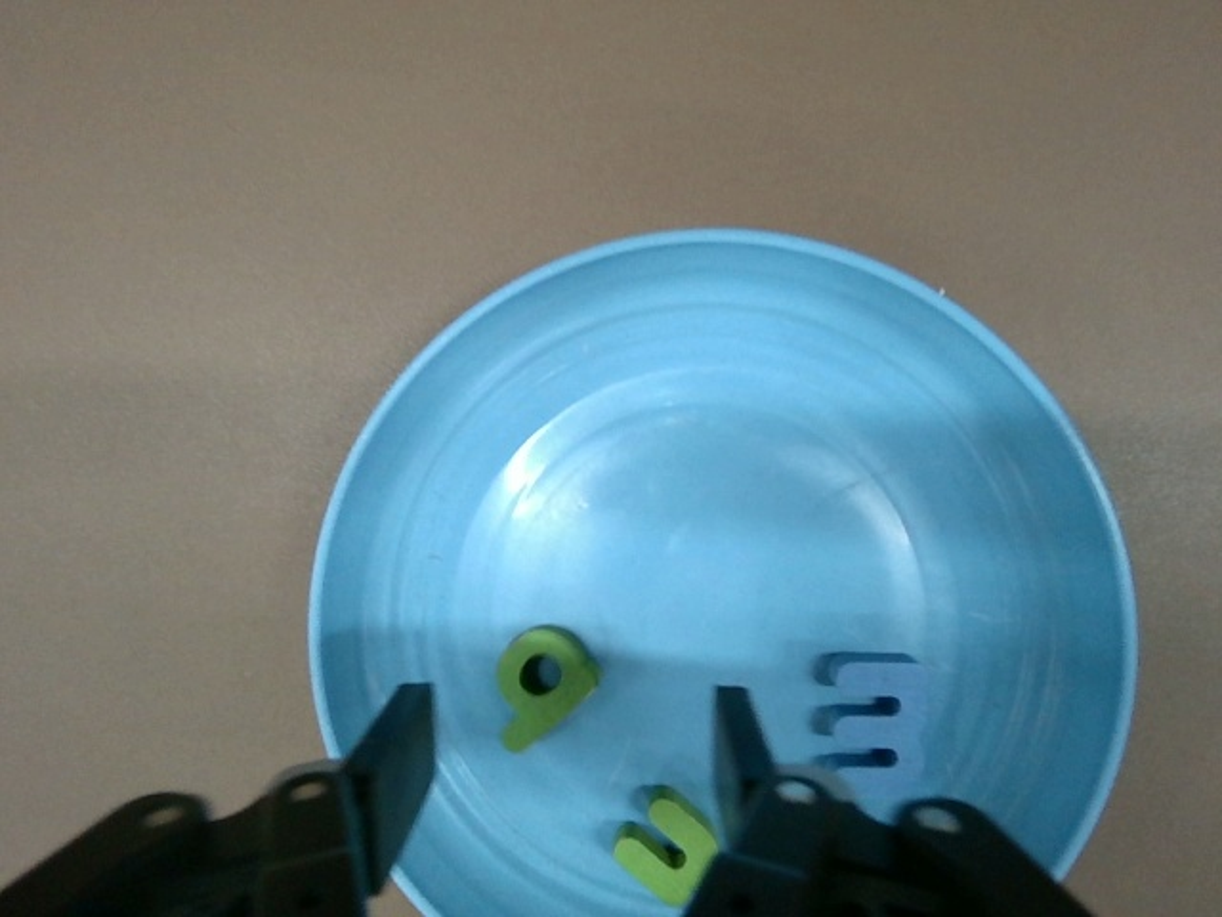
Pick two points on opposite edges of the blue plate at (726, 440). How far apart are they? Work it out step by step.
Real size ≈ 19.4 cm
Edges: (310, 608), (1120, 532)
Size in the image = √((1120 - 310)² + (608 - 532)²) = 814 px
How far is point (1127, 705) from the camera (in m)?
0.170
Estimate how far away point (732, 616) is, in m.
0.200
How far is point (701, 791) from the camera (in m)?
0.202
